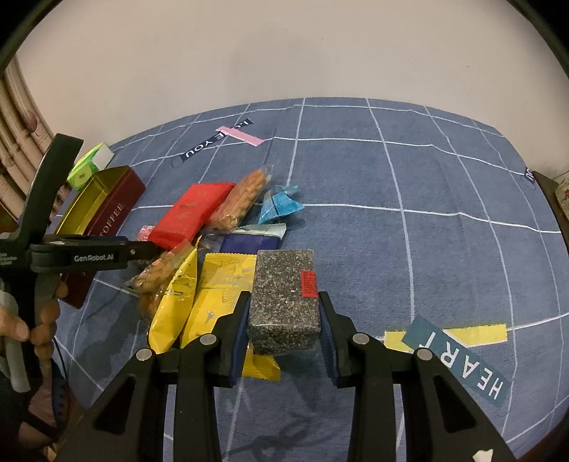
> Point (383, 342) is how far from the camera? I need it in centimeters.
About 14.0 cm.
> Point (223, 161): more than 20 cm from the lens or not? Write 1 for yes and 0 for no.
1
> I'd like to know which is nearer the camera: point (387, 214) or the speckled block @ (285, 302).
The speckled block @ (285, 302).
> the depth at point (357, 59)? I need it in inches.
About 11.3 in.
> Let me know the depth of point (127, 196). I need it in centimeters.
About 27.2 cm.
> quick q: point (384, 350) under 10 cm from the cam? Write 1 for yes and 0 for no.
1
